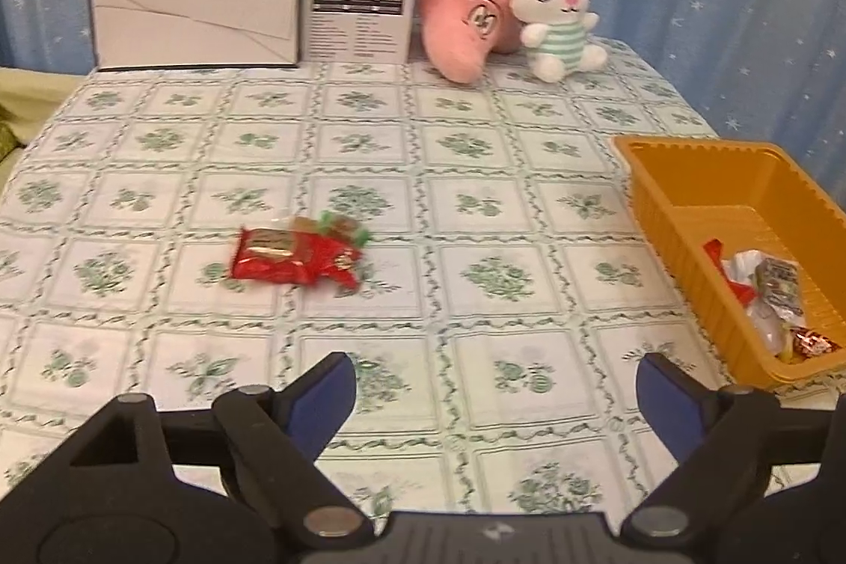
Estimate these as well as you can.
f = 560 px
If you convert top-origin pixel y to y-up coordinates using y' = height - y, which has the smaller y', the red snack pack or the pink plush near (467, 7)? -> the red snack pack
If the red snack pack tows the bunny plush near (556, 7) behind it, which way is the pair heading in the image, left or right? -> left
Would a depth camera at this viewpoint give the red snack pack a lesser depth reading than the pink plush near (467, 7)? -> yes
If you pan a magnifier downward starting at the photo's top edge, which of the red snack pack or the bunny plush near (556, 7) does it pass over first? -> the bunny plush
With x increasing rightward in the image, would sorting the list [the pink plush near (467, 7), the red snack pack] by ascending x leave it unchanged? -> no
